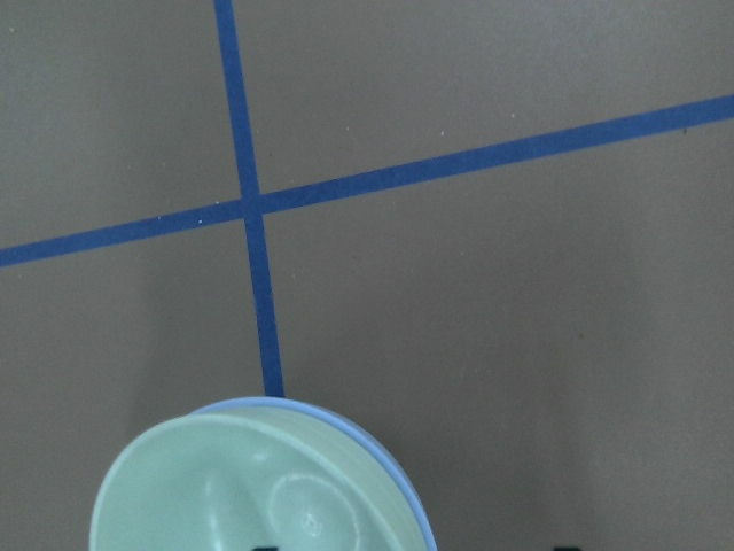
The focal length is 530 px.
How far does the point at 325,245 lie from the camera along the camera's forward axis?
0.257 meters

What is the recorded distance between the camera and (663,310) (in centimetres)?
22.4

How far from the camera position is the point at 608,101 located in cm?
23.3

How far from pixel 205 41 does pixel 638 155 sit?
0.720ft

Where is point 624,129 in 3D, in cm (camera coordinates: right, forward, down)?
(11.3, 23.1, -6.3)

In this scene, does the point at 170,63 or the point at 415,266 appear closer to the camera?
the point at 415,266

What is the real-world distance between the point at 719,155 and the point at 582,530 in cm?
17.0

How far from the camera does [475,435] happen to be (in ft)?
0.779

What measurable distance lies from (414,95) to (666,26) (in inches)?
4.43

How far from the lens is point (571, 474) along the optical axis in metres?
0.228

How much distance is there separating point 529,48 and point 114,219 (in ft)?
0.741

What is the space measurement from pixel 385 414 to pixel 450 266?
0.075 metres

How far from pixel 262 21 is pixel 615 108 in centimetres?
17.7

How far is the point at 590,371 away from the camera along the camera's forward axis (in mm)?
229

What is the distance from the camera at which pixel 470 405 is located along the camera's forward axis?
0.239 m

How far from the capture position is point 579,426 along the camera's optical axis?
22.9cm

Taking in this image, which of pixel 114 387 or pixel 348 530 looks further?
pixel 114 387

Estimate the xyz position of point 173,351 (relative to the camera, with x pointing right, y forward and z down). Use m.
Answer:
(-0.099, 0.271, 0.040)

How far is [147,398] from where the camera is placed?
0.894 feet

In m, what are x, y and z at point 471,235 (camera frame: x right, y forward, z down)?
(0.048, 0.243, -0.017)
